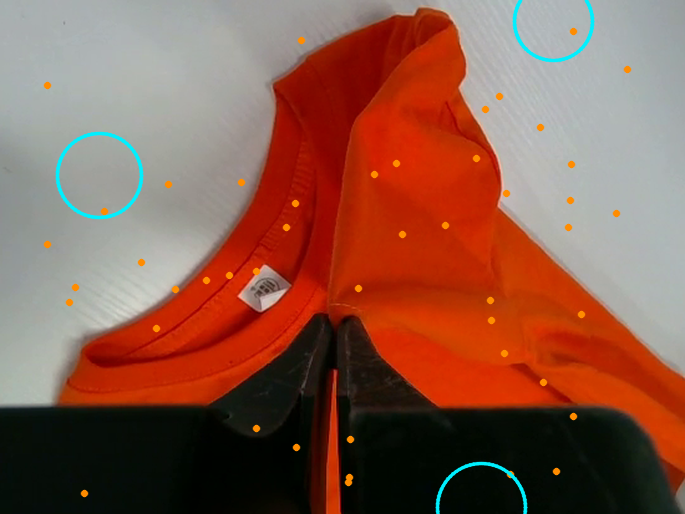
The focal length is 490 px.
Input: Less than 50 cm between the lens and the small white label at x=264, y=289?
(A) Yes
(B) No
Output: (A)
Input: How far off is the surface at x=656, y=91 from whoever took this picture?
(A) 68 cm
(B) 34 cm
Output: (B)
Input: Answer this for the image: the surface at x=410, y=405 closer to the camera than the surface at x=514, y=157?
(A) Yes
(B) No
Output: (A)
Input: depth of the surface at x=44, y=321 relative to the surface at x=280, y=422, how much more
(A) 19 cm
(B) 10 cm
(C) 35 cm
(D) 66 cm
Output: (A)
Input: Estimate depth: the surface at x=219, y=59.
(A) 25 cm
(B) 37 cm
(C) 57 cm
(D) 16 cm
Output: (A)
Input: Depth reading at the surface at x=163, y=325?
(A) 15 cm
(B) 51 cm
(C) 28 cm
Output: (C)
